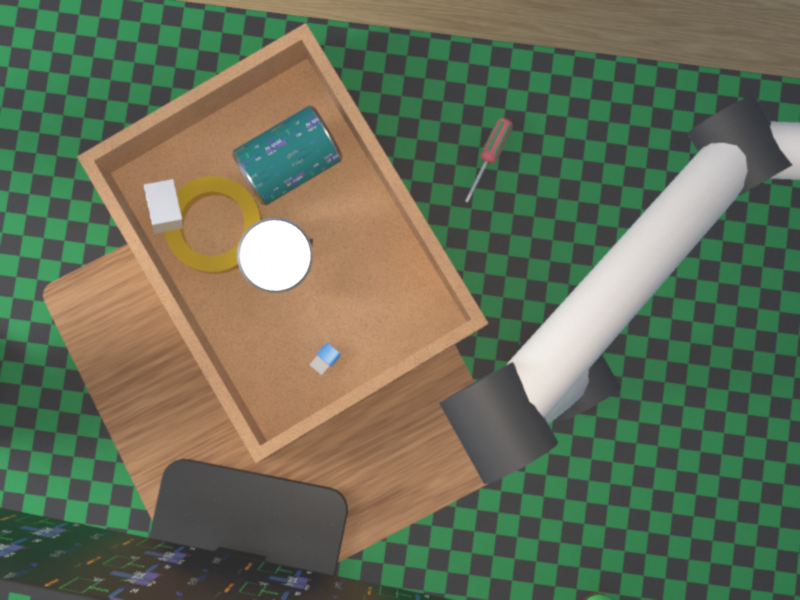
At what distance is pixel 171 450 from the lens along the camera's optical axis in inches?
51.08

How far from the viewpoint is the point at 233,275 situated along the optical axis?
4.303 ft

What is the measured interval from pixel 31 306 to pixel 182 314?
209mm

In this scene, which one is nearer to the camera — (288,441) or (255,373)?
(288,441)

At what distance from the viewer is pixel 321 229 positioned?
1.32 meters

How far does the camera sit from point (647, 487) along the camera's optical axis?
129.1 centimetres

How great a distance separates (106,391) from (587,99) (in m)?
0.67

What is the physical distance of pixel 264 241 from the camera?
124.0 cm

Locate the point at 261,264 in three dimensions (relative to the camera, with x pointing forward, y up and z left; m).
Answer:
(1.241, 0.040, 0.155)

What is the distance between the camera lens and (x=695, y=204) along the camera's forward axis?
3.386 feet

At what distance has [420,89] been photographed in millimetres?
1333

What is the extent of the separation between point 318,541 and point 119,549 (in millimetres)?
265

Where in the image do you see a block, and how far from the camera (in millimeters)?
(163, 206), 1246 millimeters

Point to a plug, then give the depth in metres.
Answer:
(325, 358), 1.290 metres

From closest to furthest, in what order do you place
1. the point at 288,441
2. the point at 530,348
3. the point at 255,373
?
1. the point at 530,348
2. the point at 288,441
3. the point at 255,373

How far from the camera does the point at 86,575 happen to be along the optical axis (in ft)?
3.09

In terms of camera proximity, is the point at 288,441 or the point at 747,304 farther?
the point at 747,304

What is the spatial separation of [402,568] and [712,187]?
564 millimetres

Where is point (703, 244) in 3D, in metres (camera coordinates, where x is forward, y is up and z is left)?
(1.315, 0.066, -0.360)
